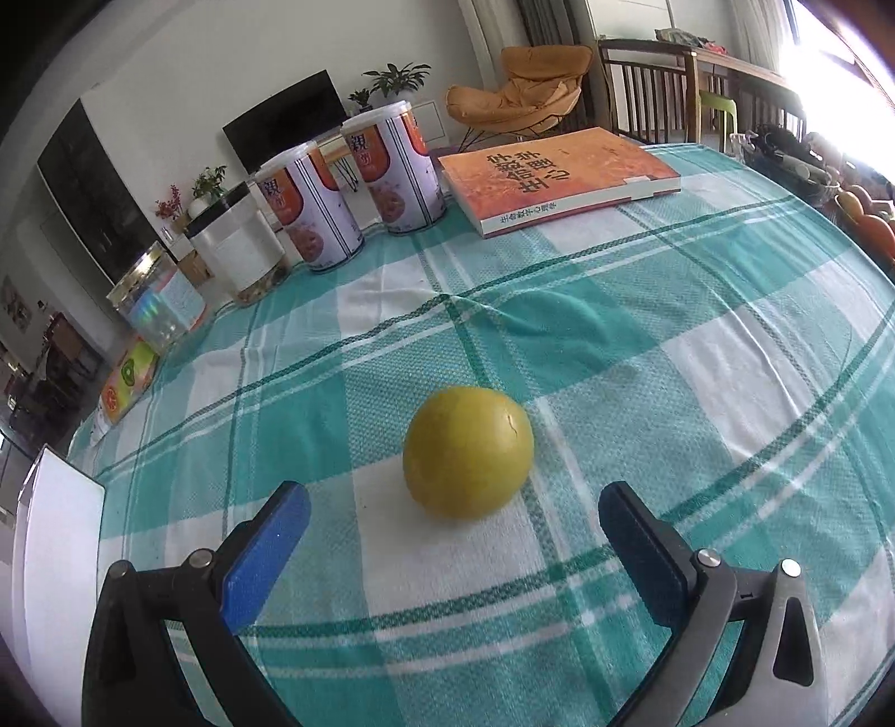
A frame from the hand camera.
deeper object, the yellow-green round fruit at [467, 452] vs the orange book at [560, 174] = orange book
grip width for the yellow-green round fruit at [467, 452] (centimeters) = 4.8
